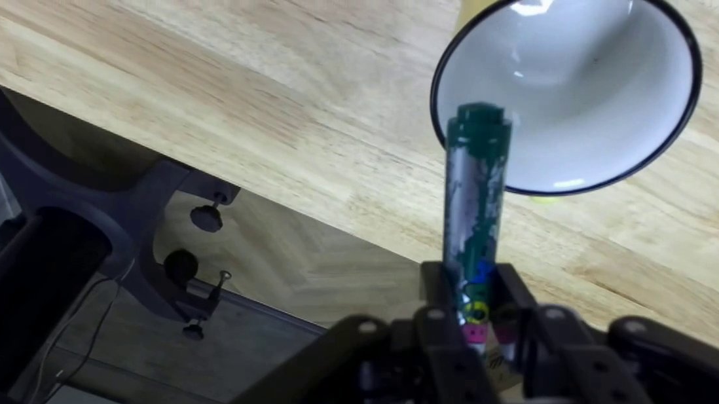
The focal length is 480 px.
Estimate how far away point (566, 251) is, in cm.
37.8
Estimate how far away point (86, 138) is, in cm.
146.0
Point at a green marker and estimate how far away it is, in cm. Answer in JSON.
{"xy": [475, 190], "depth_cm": 14.0}
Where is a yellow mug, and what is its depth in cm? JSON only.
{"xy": [593, 118], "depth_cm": 22.8}
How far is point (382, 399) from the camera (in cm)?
12.1
